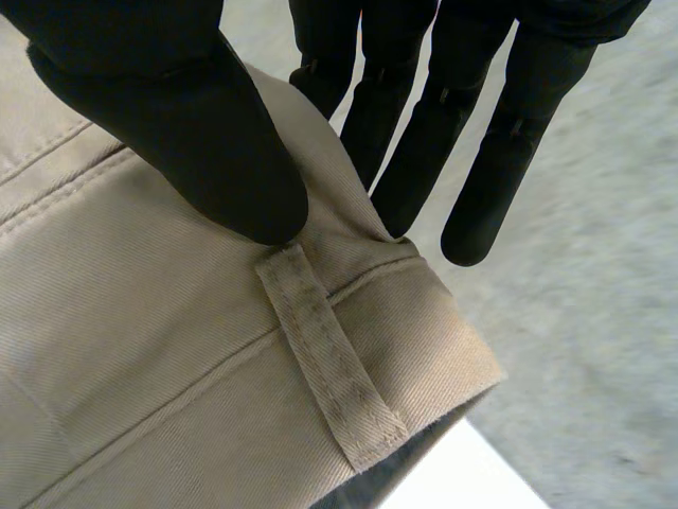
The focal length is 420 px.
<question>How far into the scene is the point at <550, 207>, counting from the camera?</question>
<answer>19.9 inches</answer>
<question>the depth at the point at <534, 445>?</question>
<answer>20.6 inches</answer>
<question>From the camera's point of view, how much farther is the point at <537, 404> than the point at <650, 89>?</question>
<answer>2.7 inches</answer>
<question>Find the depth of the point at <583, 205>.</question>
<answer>19.2 inches</answer>
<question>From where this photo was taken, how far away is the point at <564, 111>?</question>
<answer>19.5 inches</answer>
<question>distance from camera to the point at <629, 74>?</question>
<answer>18.2 inches</answer>
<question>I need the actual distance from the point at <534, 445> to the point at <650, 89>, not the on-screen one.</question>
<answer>17.3 inches</answer>
